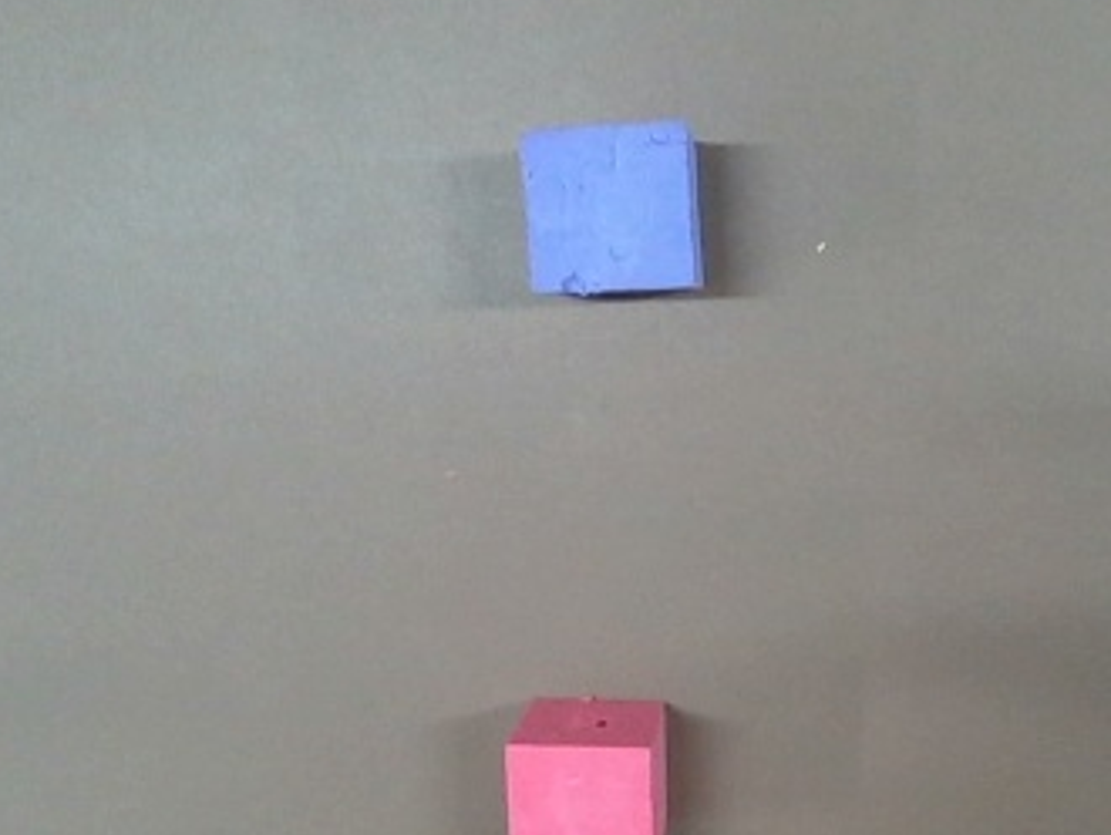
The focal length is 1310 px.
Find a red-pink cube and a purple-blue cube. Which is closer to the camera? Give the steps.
Red-pink cube: pixel (587, 792), depth: about 53.1 cm
Purple-blue cube: pixel (617, 210), depth: about 47.5 cm
Comparison: 47.5 < 53.1
Closer: purple-blue cube
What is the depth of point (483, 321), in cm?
54.6
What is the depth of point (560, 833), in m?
0.536
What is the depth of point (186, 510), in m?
0.571
